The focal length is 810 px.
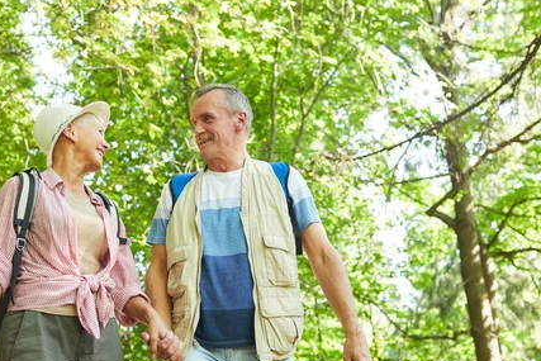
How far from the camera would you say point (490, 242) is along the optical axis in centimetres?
1286

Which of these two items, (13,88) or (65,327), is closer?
(65,327)

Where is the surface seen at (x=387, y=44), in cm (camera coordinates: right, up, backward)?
(166, 193, -1165)

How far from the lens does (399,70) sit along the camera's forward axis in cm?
950

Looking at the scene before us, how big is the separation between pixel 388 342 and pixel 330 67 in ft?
14.3

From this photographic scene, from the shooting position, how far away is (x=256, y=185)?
10.6 ft

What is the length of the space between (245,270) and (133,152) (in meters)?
7.98

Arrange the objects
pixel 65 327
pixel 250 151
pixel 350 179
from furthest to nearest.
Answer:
1. pixel 250 151
2. pixel 350 179
3. pixel 65 327

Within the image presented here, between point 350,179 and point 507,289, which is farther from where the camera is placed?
point 507,289

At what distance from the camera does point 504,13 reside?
14.0 metres

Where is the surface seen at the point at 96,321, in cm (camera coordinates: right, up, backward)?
(-63, -51, -294)

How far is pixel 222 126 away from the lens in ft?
10.9

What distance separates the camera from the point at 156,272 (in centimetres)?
327

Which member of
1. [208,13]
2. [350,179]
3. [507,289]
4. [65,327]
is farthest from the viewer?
[507,289]

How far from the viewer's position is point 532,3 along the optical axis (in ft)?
43.8

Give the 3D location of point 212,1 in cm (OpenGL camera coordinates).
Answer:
(-56, 171, -782)

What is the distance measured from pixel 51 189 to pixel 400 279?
1115cm

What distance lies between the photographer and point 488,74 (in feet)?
41.6

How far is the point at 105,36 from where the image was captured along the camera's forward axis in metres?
7.36

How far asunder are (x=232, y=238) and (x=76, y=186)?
66cm

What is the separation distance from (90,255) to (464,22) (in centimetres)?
793

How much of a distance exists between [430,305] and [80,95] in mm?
7300
